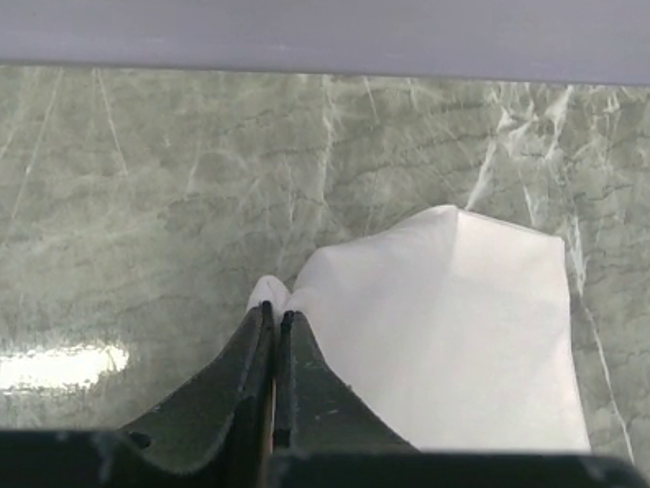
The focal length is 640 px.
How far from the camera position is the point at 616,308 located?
26.7cm

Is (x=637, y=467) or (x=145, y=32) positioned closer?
(x=145, y=32)

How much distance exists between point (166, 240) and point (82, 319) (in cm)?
3.9

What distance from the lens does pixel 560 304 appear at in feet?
0.84

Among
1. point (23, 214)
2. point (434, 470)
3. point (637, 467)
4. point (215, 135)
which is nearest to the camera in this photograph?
point (434, 470)

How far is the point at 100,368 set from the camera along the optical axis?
0.21m

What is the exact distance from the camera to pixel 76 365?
214 millimetres

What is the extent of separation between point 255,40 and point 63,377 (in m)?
0.14

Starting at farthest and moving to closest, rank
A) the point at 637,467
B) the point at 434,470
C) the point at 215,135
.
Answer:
the point at 637,467 > the point at 215,135 > the point at 434,470

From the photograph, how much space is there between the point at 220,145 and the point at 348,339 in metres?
0.09

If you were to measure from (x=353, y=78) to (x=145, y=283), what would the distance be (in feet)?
0.37

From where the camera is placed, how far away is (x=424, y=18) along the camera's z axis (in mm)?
263

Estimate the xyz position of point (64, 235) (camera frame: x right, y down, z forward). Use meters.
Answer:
(-0.090, -0.003, 0.218)

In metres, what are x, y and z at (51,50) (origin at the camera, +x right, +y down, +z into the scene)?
(-0.098, -0.069, 0.226)

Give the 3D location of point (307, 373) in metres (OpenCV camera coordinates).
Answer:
(-0.003, 0.021, 0.102)

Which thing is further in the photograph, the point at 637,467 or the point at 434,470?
the point at 637,467

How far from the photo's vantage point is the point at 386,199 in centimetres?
24.9

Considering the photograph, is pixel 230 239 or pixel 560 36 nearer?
pixel 230 239

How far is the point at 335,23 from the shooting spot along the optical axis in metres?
0.25

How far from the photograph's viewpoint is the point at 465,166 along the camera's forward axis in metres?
0.26

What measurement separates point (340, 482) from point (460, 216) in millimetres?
226

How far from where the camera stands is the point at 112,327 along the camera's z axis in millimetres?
218

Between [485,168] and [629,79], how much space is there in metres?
0.08
